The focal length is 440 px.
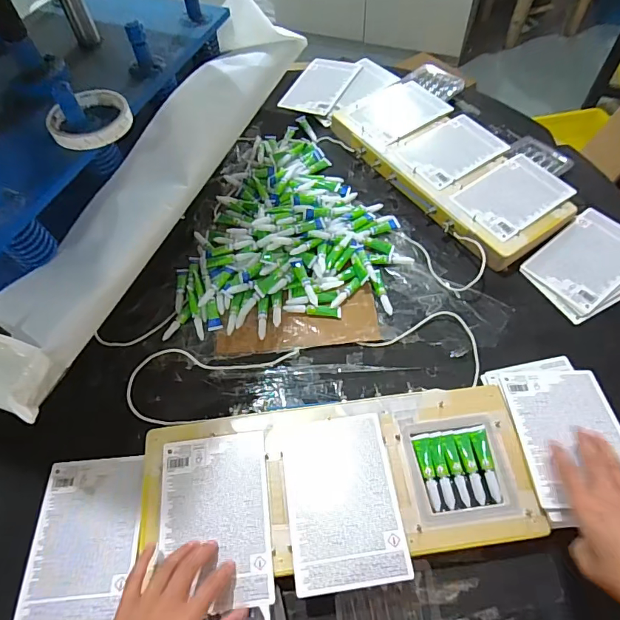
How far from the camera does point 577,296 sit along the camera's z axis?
2.075 ft

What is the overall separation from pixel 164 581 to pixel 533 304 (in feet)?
1.897

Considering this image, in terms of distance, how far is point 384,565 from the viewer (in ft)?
1.402

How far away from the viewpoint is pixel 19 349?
432mm

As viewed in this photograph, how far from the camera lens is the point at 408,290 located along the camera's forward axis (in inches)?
25.96

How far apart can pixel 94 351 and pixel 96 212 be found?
19.7 centimetres

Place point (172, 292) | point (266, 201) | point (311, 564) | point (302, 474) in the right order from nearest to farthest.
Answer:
1. point (311, 564)
2. point (302, 474)
3. point (172, 292)
4. point (266, 201)

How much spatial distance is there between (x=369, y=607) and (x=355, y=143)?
69.9cm

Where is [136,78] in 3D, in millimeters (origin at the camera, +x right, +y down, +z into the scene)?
(-222, -296, 563)

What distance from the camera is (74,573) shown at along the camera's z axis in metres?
0.460

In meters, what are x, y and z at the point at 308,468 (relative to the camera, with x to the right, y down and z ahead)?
(-0.002, 0.176, 0.487)

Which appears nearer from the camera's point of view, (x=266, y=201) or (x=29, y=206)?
(x=29, y=206)

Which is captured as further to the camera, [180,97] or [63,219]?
[180,97]

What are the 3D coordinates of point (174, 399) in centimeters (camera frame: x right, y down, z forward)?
(-17.8, 11.8, 57.6)

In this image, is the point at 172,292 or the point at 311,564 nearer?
the point at 311,564

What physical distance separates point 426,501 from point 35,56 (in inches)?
27.27

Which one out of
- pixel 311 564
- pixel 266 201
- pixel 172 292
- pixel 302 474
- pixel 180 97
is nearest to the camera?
pixel 311 564

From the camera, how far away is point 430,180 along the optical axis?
720 mm

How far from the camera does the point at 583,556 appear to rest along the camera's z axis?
38.2cm

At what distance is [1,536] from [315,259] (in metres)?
0.513

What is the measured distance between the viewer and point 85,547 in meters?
0.475

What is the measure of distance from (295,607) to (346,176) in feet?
2.116

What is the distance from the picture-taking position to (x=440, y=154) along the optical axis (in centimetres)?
75.0
